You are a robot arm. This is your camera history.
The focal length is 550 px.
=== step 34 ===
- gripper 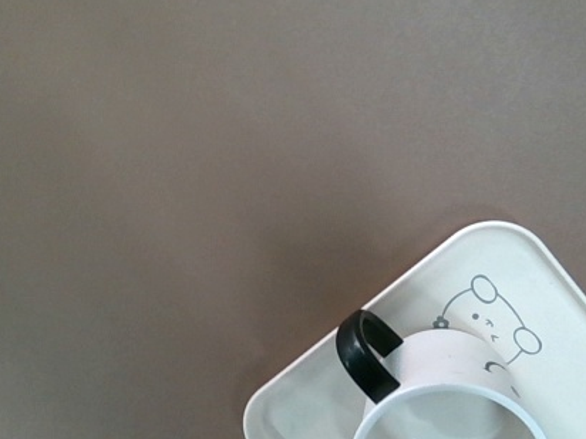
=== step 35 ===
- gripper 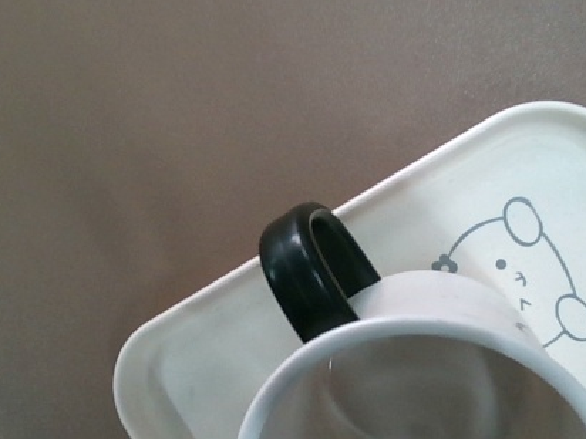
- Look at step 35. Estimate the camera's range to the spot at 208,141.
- Roughly 0.221 m from the viewpoint.
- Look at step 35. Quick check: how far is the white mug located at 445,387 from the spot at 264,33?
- It's about 0.150 m.
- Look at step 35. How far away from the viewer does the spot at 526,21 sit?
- Roughly 0.190 m.
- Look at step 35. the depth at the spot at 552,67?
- The camera is 0.190 m from the spot at 552,67.
